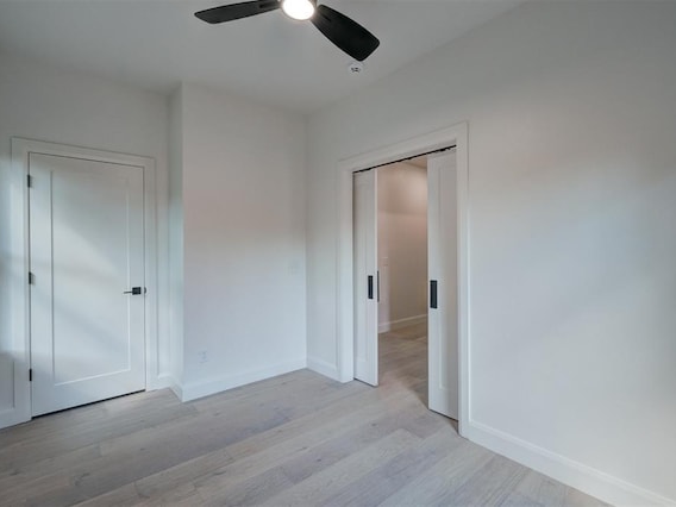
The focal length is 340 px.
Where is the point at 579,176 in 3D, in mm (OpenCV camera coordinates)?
(1337, -426, 1890)

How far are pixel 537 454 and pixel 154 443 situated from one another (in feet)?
8.28

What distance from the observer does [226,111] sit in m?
3.33

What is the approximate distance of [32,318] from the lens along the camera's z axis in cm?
276

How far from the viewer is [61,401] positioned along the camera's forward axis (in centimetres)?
289

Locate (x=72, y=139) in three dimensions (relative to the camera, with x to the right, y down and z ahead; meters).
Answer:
(-2.25, -0.96, 2.93)

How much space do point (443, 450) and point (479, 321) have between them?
2.91ft

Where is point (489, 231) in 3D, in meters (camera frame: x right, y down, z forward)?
(1.01, -0.15, 2.28)

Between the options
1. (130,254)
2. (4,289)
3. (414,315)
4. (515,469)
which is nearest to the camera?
(515,469)

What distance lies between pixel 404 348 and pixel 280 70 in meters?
3.64

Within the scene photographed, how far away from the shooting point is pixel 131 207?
10.5 feet

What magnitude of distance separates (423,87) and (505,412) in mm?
2420

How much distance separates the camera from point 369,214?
3.45 metres

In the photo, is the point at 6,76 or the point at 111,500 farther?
the point at 6,76

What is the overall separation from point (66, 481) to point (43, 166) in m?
2.34

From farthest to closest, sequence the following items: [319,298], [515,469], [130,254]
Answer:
[319,298]
[130,254]
[515,469]

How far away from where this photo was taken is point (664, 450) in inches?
64.7

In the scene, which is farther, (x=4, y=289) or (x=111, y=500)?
(x=4, y=289)

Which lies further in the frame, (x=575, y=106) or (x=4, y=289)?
(x=4, y=289)

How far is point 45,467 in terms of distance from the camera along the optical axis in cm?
215

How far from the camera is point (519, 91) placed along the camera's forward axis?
2132 mm

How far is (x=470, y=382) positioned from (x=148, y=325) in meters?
2.91

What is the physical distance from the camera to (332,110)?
3580mm
